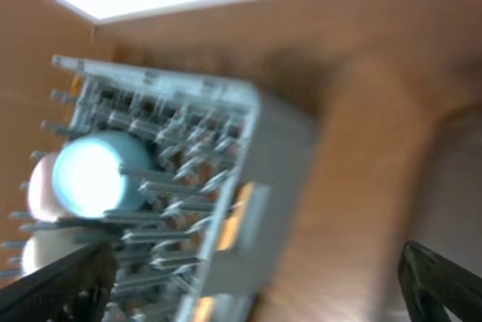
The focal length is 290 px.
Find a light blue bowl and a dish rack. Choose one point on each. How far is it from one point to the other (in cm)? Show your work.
Light blue bowl: at (94, 190), depth ≈ 33.6 cm
Dish rack: at (227, 139), depth ≈ 32.8 cm
Difference in the image plane ≈ 16.7 cm
Depth difference = 33.6 - 32.8 = 0.8 cm
Straight-line distance = √(difference in the image plane² + depth difference²) = √(16.7² + 0.8²) = 16.7 cm
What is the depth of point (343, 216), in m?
0.252
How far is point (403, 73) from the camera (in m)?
0.243
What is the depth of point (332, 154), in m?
0.267
